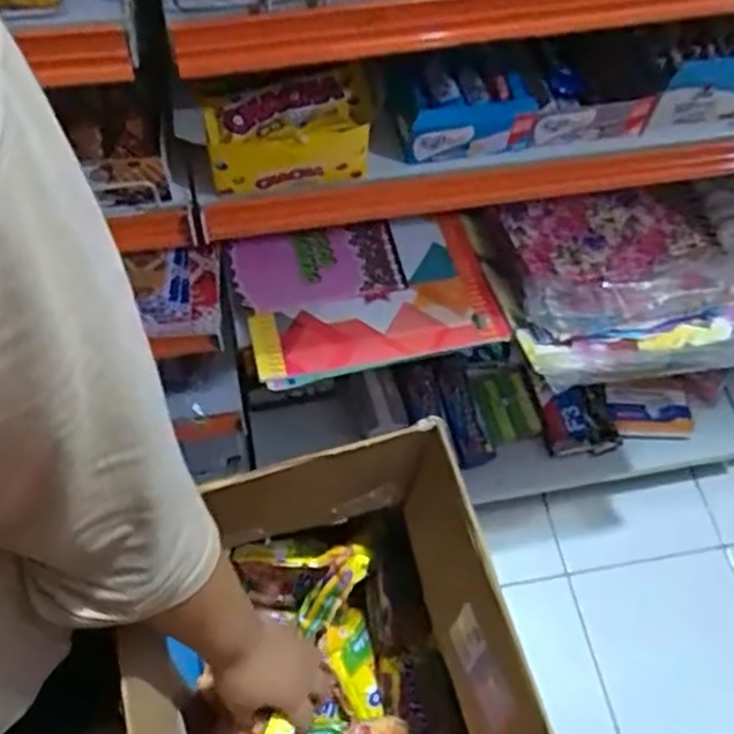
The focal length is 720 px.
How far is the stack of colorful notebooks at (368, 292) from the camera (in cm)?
90.5
